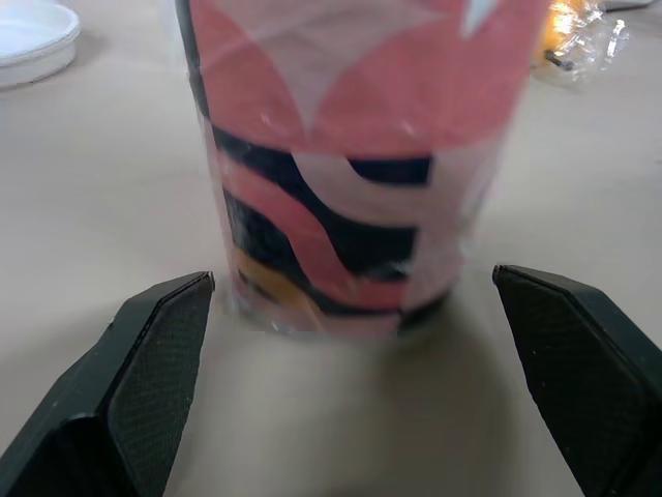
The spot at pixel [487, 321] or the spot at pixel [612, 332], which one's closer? spot at pixel [612, 332]
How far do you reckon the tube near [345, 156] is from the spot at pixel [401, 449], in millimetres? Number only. 60
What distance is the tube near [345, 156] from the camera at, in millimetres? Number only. 66
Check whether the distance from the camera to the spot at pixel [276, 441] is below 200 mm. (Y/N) Y.
